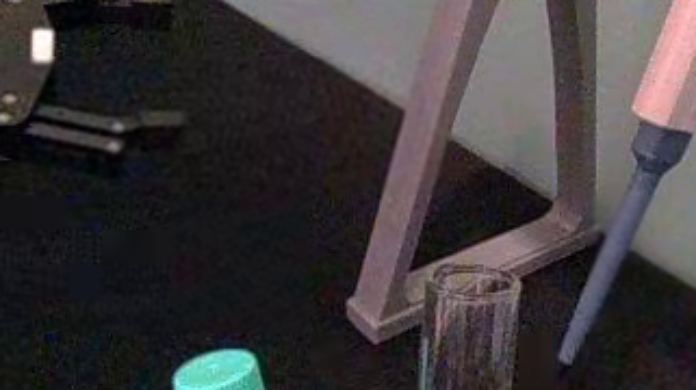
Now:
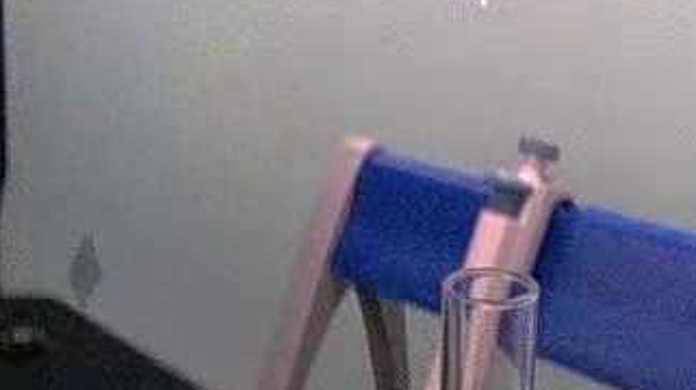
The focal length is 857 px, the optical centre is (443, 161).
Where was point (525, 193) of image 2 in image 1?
out of view
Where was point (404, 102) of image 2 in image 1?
out of view
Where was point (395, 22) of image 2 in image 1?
out of view
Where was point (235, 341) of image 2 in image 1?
[382, 24]
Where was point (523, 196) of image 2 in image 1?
out of view
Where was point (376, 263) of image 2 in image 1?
out of view
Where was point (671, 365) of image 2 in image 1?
out of view
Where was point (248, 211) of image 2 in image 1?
out of view
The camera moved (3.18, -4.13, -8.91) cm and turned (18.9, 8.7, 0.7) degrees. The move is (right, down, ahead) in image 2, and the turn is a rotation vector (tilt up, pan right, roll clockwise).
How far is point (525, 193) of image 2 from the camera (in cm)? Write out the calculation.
Same point in image 1: out of view, so can't triangulate
Depth by eye ≈ 35.5 cm
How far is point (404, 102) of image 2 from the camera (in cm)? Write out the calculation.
Same point in image 1: out of view, so can't triangulate
Depth by eye ≈ 58.2 cm
